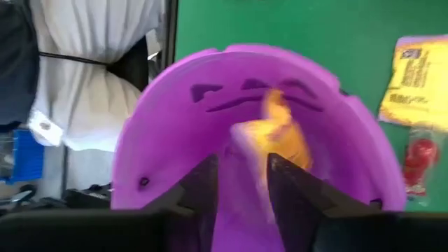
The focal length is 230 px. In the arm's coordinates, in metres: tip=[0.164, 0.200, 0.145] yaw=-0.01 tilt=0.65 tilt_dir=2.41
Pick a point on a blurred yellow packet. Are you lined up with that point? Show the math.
Blurred yellow packet: pixel (280, 133)
Where the gripper would land, going straight down: (263, 159)
Gap right in the picture ≈ 0.009 m
Gap up in the picture ≈ 0.015 m
Picture right, in the arm's axes = (cos(yaw), sin(yaw)) = (cos(-0.01), sin(-0.01)) = (1.000, -0.010)
Picture up, in the arm's axes = (-sin(yaw), cos(yaw)) = (0.010, 1.000)
Move = gap right × picture right + gap up × picture up = 0.009 × (1.000, -0.010) + 0.015 × (0.010, 1.000) = (0.009, 0.015) m
Goal = tip + move = (0.164, 0.200) + (0.009, 0.015) = (0.173, 0.215) m
Length of the move = √(0.009² + 0.015²) = 0.017 m
Lined up (within 0.02 m)? 0.017 < 0.02, so yes
